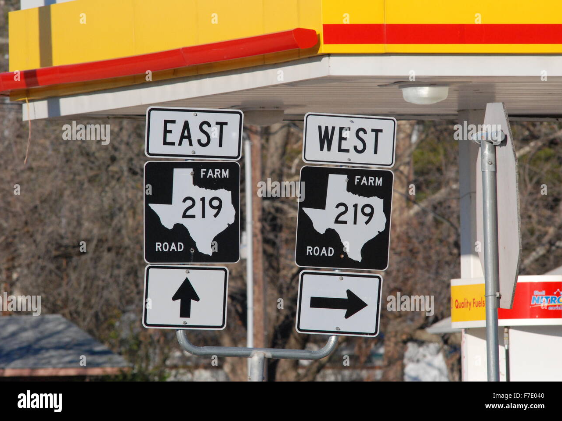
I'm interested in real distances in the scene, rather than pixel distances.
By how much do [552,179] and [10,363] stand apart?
13.5 metres

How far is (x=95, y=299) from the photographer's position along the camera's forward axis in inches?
819

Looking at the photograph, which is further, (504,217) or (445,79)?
(445,79)

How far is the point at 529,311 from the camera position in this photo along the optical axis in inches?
356

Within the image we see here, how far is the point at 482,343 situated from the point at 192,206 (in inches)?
247

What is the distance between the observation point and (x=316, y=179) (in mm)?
4180

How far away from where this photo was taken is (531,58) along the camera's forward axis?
292 inches

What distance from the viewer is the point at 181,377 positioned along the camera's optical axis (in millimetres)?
23719

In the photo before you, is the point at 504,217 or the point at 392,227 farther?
the point at 392,227

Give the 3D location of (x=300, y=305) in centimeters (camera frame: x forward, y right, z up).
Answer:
(411, 9, -45)

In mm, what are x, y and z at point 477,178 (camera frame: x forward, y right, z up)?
(4465, 1021, 165)

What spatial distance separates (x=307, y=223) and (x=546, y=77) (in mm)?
4140

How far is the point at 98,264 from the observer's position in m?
20.6

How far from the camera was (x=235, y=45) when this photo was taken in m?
7.80

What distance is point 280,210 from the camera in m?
22.2

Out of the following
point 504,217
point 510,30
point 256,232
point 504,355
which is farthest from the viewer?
point 256,232

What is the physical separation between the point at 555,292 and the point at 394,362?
1405 cm

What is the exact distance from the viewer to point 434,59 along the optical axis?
7.42 metres

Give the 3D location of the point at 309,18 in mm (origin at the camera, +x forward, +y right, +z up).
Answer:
(7465, 250, 1669)

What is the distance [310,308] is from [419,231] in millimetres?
17756

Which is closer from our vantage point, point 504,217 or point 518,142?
point 504,217

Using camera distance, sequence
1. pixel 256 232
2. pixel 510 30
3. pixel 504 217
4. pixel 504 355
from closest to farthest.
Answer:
pixel 504 217, pixel 510 30, pixel 504 355, pixel 256 232

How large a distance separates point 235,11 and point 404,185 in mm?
14282
